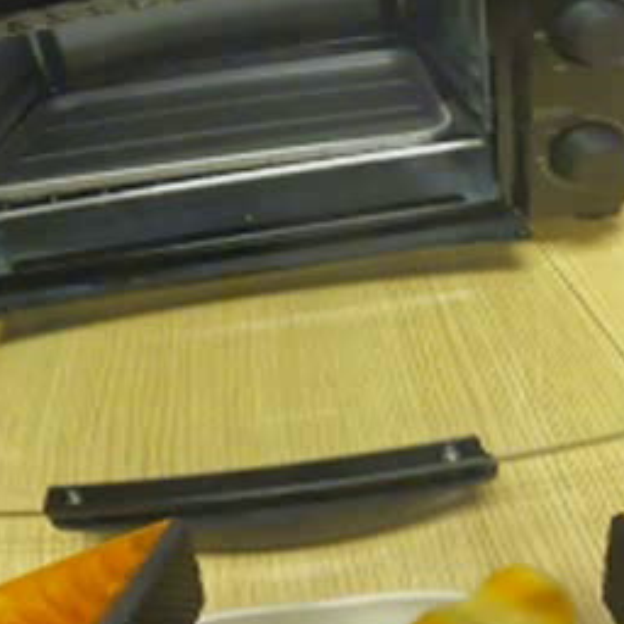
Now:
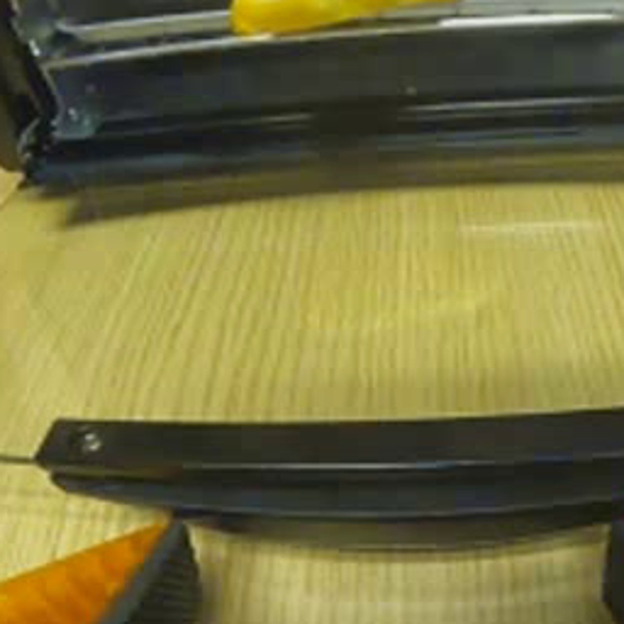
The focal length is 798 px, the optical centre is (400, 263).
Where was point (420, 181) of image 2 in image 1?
[262, 287]
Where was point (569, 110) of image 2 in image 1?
[366, 224]
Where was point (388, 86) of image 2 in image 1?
[229, 218]
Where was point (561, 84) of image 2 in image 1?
[359, 203]
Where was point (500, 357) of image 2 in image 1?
[327, 412]
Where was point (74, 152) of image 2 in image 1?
out of view
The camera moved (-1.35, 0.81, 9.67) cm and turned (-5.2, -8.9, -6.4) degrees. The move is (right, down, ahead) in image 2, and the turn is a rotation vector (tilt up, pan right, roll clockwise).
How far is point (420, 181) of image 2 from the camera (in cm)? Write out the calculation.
Same point in image 1: (262, 287)
Lens distortion: too large to triangulate
Estimated depth ≈ 29.2 cm
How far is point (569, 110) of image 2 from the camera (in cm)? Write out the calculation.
Same point in image 1: (366, 224)
Lens distortion: too large to triangulate
Estimated depth ≈ 27.5 cm
